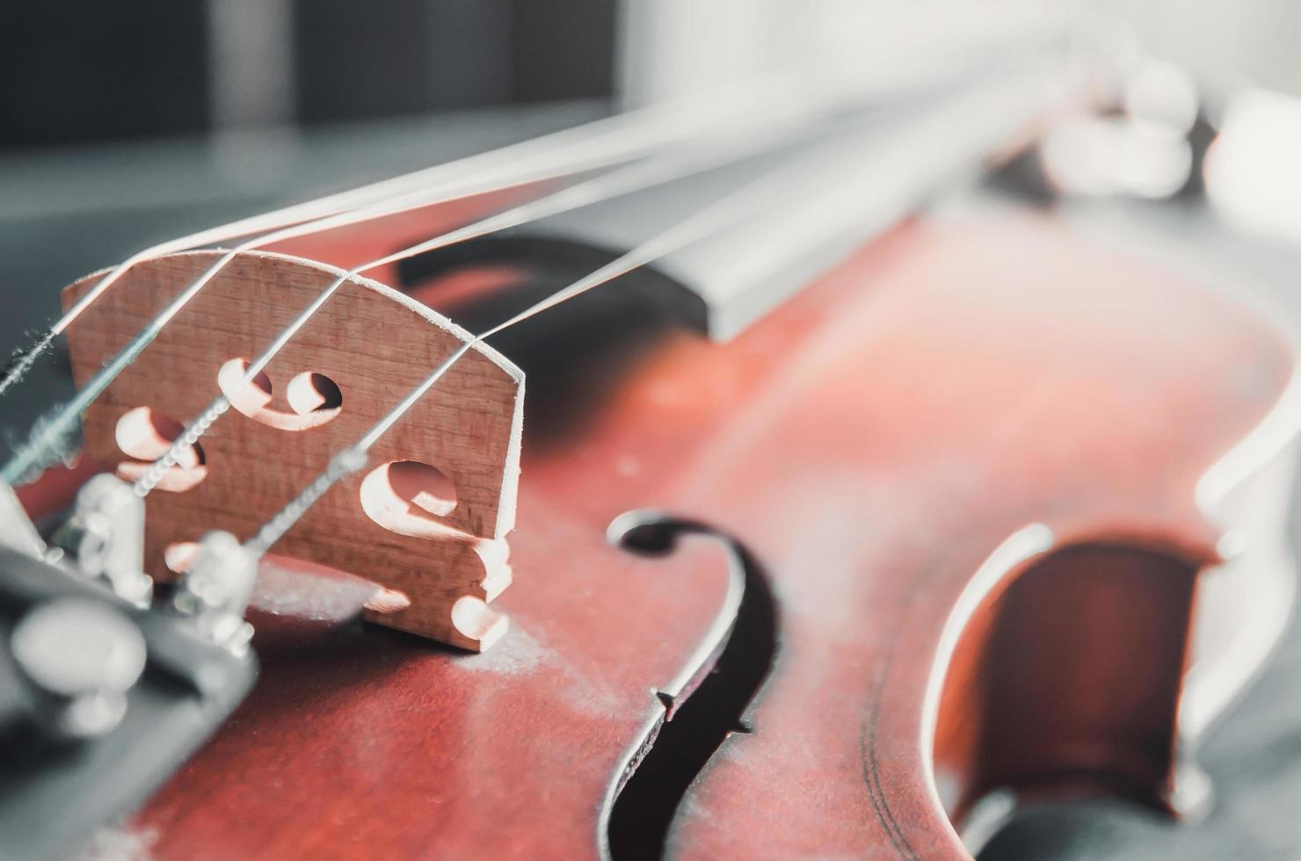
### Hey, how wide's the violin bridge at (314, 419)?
About 3.8 centimeters.

